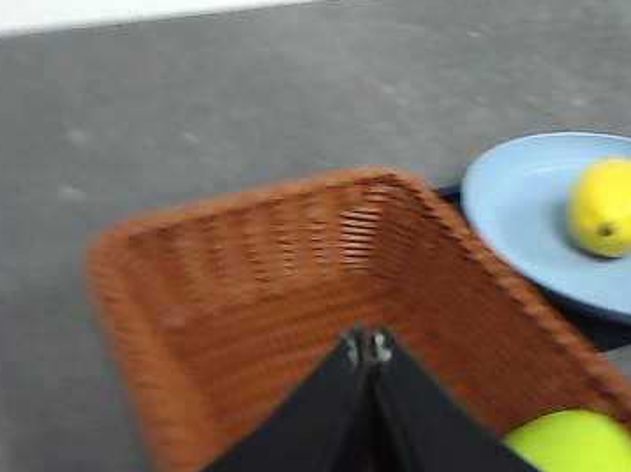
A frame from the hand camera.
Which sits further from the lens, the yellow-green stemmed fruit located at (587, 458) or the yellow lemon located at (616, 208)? The yellow lemon
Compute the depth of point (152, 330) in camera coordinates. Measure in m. 0.419 meters
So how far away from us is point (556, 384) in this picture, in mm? 369 millimeters
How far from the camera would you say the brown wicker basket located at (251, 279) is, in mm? 464 millimeters
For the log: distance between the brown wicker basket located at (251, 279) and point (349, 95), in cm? 27.4 centimeters
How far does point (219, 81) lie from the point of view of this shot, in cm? 69.8 centimeters
